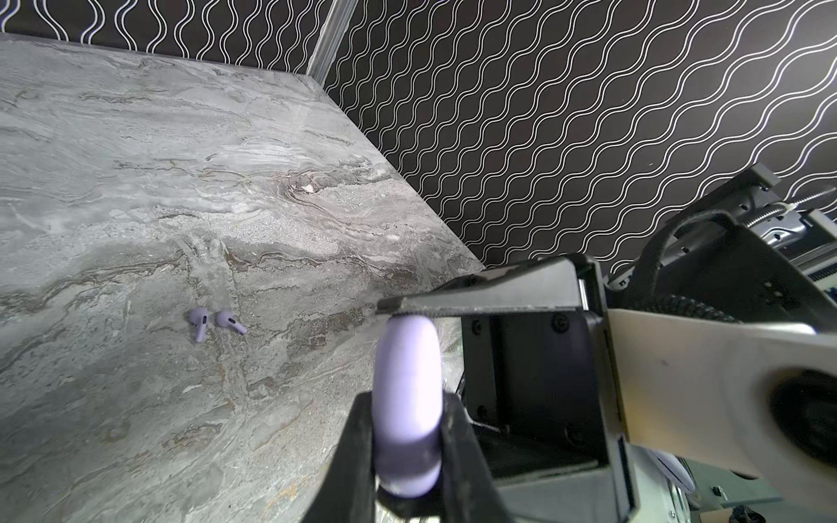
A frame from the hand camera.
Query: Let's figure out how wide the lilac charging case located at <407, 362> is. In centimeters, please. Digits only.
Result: 1.9
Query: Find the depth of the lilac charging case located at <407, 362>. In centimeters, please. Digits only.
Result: 8.0
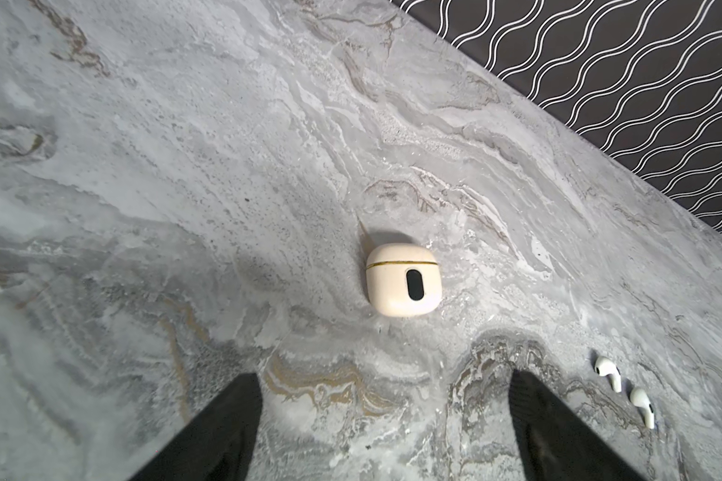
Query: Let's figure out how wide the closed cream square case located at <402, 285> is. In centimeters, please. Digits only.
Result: 5.2
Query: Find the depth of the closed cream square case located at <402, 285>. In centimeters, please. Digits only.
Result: 19.8
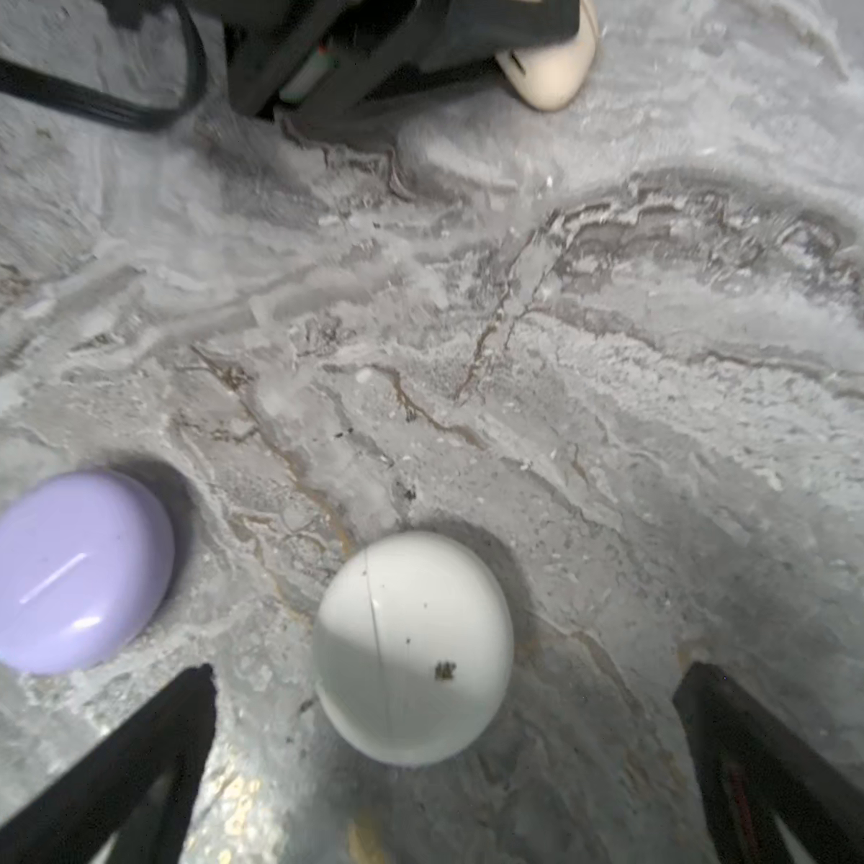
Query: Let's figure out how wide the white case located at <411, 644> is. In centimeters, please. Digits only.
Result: 4.9
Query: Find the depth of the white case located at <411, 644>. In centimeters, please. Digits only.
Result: 11.2
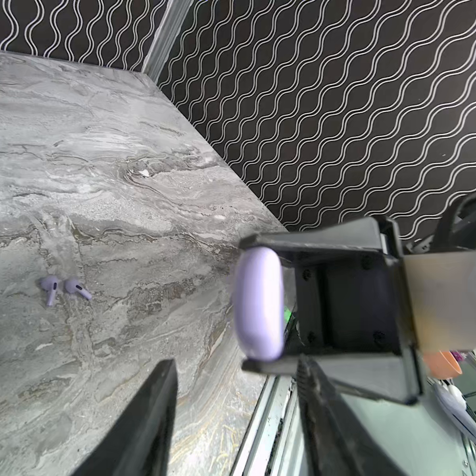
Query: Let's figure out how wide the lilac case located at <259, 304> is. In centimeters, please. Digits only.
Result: 2.1
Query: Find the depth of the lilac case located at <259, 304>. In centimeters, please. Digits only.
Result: 10.8
